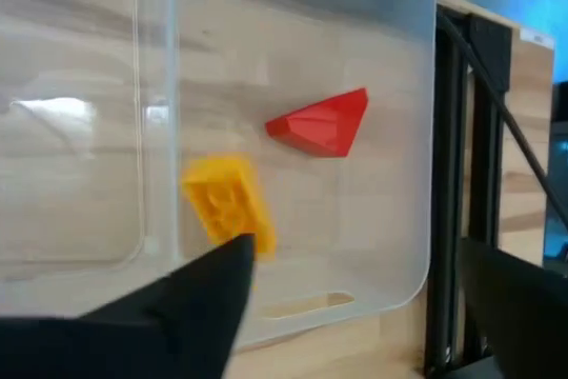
Input: How far does the hand have to reach forward to get level with the red brick?
Output: 11.7 centimeters from the fingertips.
Input: what sideways move puts the gripper in line with the red brick?
Output: I'd say 1.4 centimeters to the left.
